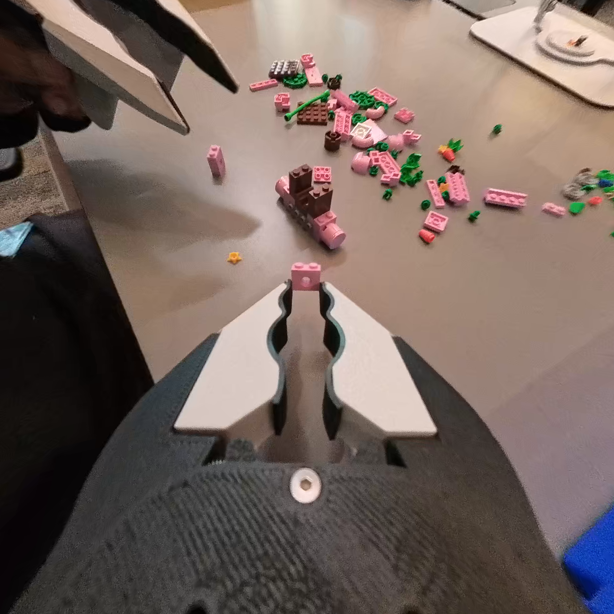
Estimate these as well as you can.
Determine whether the point at (554, 215) or the point at (53, 582) is closer to the camera.
A: the point at (554, 215)
B: the point at (53, 582)
B
For the point at (161, 404) and the point at (95, 66), which is farther from the camera?
A: the point at (161, 404)
B: the point at (95, 66)
B
what is distance of the point at (102, 202) to the camera
A: 0.216 m
B: 0.111 m
A
If I'm looking through this camera, how far away is the point at (386, 215)?
A: 0.114 m
B: 0.436 m
C: 0.223 m
C
What's the camera depth reading for the point at (25, 392)?
A: 0.126 m
B: 0.239 m
A
Not the pixel distance, the real one: how far is the point at (386, 215) from the point at (95, 66)?
A: 0.201 m
B: 0.443 m
A
Tell me the distance between the point at (102, 202) and the point at (554, 215).
A: 0.279 m
B: 0.392 m
B
